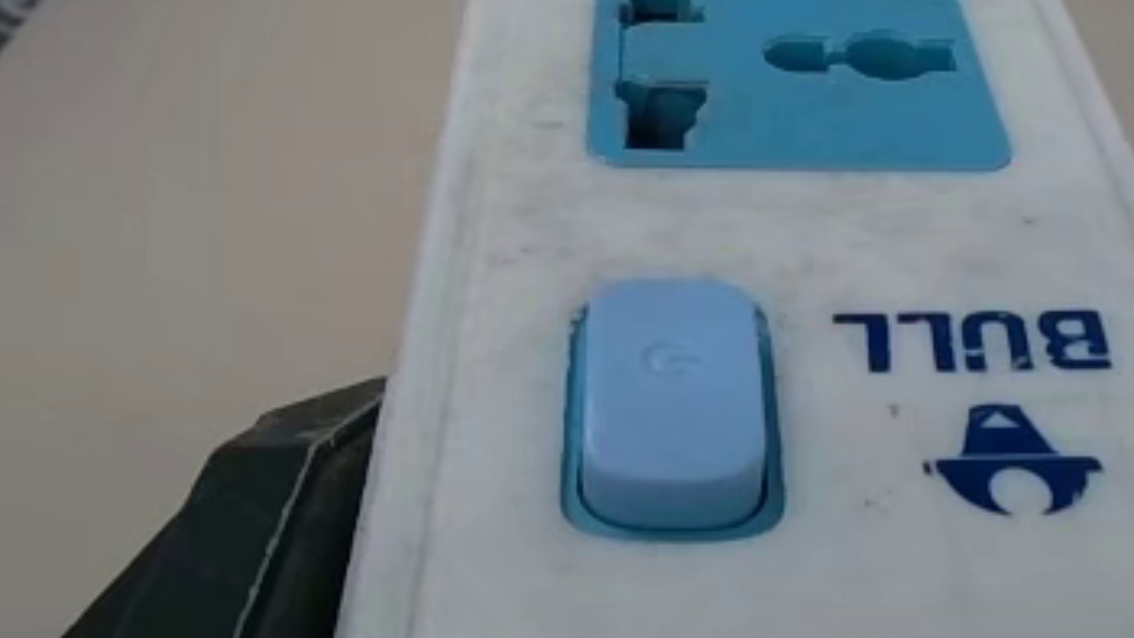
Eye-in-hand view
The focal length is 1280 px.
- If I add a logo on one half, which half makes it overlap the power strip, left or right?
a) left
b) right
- b
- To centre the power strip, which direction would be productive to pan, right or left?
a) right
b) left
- a
